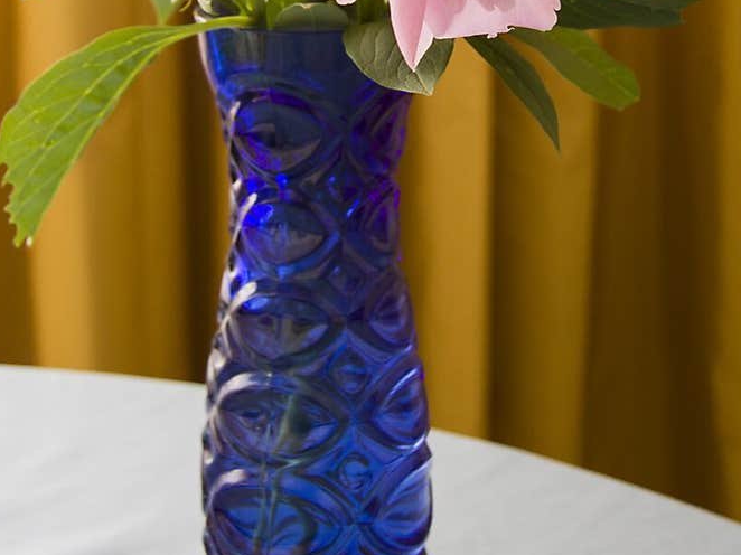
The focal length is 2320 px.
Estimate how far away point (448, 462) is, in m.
0.938
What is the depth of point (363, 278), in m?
0.717
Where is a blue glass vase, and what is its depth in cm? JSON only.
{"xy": [313, 388], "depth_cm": 70.9}
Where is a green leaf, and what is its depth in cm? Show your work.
Location: (71, 114)
Opposite edges: (7, 208), (189, 22)
Apparent size = √((189 − 7)² + (208 − 22)²) = 260 px
Physical size ≈ 8.0 cm
Distance = focal length × physical size / apparent size = 2320 × 8.0 / 260 = 71.4 cm
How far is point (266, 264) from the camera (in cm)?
71.7
